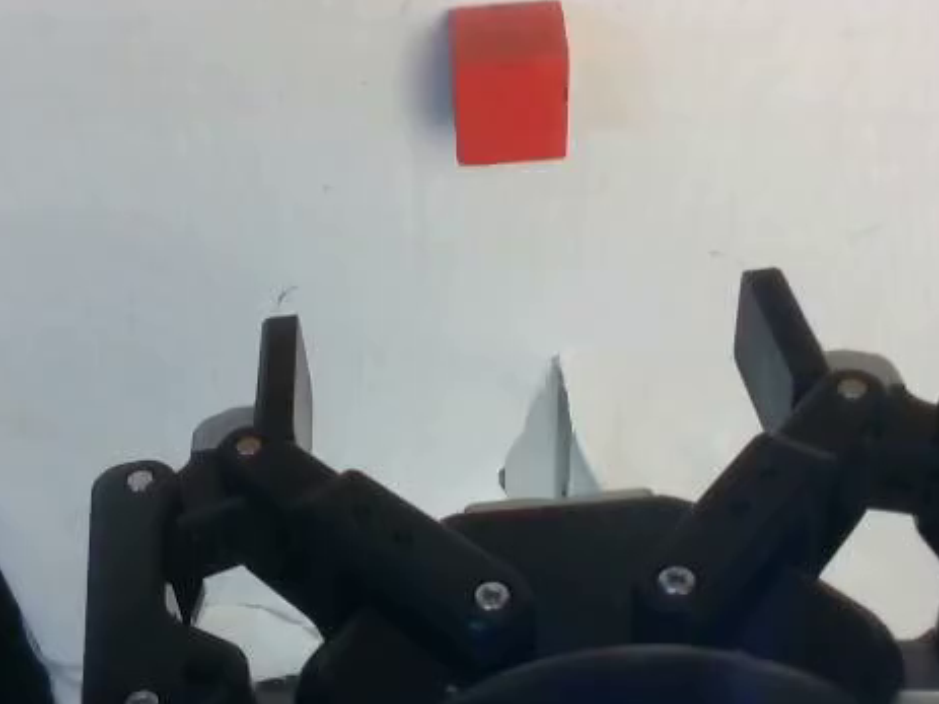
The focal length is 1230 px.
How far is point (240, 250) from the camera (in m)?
0.650
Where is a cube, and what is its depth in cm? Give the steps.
Position in the image: (510, 84)
Endpoints: (452, 87), (568, 79)
Size in pixels = √((568 − 452)² + (87 − 79)²) = 116 px
Physical size ≈ 4.8 cm
Distance = focal length × physical size ÷ size in pixels = 1230 × 4.8 ÷ 116 = 50.9 cm
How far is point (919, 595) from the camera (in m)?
0.853
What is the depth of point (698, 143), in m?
0.597
